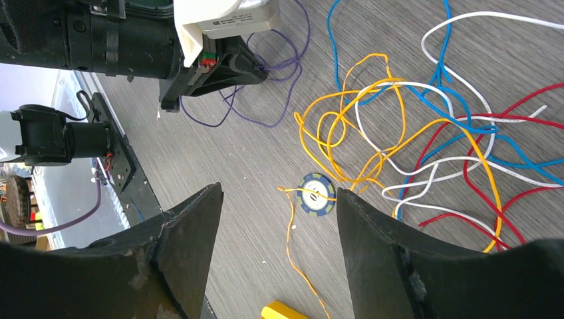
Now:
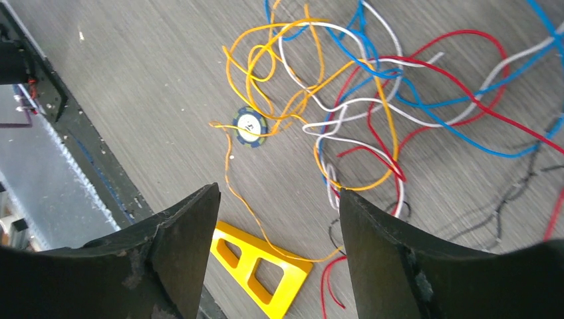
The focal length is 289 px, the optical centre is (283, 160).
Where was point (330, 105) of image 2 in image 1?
[408, 168]
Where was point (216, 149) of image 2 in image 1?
[277, 218]
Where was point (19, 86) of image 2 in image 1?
[97, 159]
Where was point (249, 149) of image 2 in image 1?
[314, 218]
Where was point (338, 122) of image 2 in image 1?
[427, 183]
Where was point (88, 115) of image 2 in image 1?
[151, 185]
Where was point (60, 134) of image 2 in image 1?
[123, 203]
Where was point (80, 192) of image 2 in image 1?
hidden
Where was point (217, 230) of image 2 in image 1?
[273, 311]
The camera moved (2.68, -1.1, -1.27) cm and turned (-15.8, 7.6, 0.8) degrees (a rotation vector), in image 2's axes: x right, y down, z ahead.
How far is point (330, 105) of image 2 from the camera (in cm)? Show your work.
Match in image 1: (408, 168)
Lens distortion: small
Without the rotation = (408, 168) rotated by (15.8, -7.6, -0.8) degrees = (367, 87)
Shift in x = 367 − 330 = 37 px
Pixels from centre = 367 − 283 = 84 px
Depth = (focal length × move right − pixels from centre × move ahead) ÷ shift = (289 × 2.68 − 84 × (-1.27)) ÷ 37 = (774.52 − (-106.68)) ÷ 37 = 881.2 ÷ 37 = 23.8 cm
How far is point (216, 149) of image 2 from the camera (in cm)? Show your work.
Match in image 1: (277, 218)
Lens distortion: small
Without the rotation = (277, 218) rotated by (15.8, -7.6, -0.8) degrees = (239, 138)
Shift in x = 239 − 216 = 23 px
Pixels from centre = 239 − 283 = -44 px
Depth = (focal length × move right − pixels from centre × move ahead) ÷ shift = (289 × 2.68 − (-44) × (-1.27)) ÷ 23 = (774.52 − 55.88) ÷ 23 = 718.64 ÷ 23 = 31.2 cm
